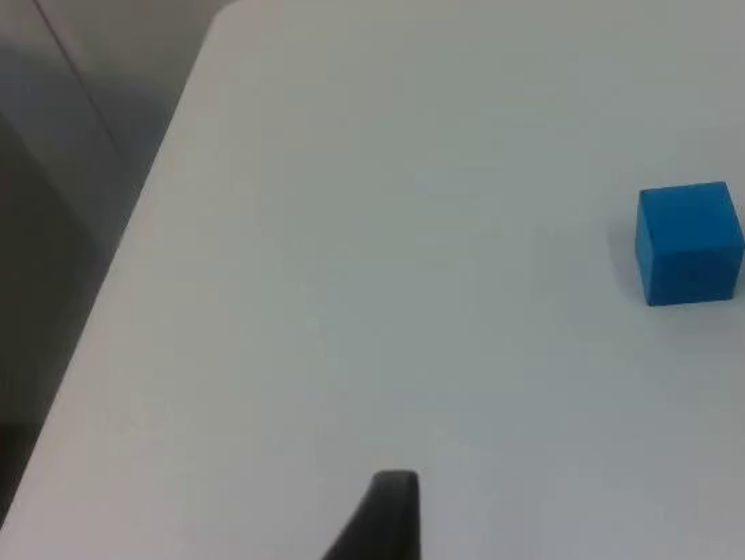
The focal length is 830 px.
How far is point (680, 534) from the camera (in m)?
0.40
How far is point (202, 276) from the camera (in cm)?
55.3
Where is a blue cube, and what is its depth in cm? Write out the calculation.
Pixel: (689, 234)
Edge pixels: (684, 186), (695, 302)
Size in pixels = sqrt((695 - 684)^2 + (302 - 186)^2) = 117 px
Physical size ≈ 6.7 cm
Distance = focal length * physical size / size in pixels = 830 * 6.7 / 117 = 47.5 cm
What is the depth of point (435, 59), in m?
0.68
